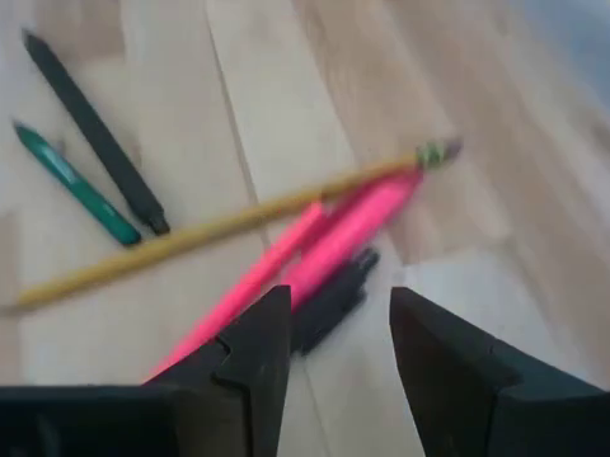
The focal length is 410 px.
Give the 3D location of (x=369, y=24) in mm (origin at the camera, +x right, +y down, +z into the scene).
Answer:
(32, -102, 208)

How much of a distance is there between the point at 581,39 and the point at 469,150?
3.41 inches

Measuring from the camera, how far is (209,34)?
21.0 centimetres

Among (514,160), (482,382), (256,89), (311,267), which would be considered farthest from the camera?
(256,89)

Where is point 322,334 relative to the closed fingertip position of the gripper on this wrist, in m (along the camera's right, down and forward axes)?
(-0.004, 0.017, 0.031)

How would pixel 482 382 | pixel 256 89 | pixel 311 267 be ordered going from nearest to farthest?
pixel 482 382 < pixel 311 267 < pixel 256 89

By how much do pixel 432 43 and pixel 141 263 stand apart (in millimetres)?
167

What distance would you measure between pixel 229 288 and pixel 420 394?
3.34 inches

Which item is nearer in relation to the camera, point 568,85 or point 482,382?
point 482,382

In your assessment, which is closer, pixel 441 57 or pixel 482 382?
pixel 482 382

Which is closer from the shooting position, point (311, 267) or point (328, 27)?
point (311, 267)

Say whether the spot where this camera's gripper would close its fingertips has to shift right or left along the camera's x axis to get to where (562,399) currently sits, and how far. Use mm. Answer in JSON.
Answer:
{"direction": "right", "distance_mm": 19}

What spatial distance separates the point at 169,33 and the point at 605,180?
21.1 cm

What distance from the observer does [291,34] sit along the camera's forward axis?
207 mm

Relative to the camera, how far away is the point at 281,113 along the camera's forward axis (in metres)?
0.186

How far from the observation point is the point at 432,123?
0.179 metres

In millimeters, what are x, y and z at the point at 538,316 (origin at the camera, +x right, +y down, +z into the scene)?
(81, 31, 142)

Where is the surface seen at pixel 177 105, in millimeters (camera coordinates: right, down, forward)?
(-59, -56, 190)

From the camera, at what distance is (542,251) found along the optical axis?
0.152 m

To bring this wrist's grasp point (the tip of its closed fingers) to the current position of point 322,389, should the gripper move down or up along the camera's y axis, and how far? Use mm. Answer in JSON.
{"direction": "down", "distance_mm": 33}

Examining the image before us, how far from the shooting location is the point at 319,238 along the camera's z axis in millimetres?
154

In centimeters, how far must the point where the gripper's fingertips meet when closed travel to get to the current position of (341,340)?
3.8

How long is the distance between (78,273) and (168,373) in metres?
0.111

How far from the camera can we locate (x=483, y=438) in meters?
0.062

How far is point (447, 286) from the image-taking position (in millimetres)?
148

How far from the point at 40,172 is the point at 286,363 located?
149 millimetres

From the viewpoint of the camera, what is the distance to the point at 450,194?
0.164m
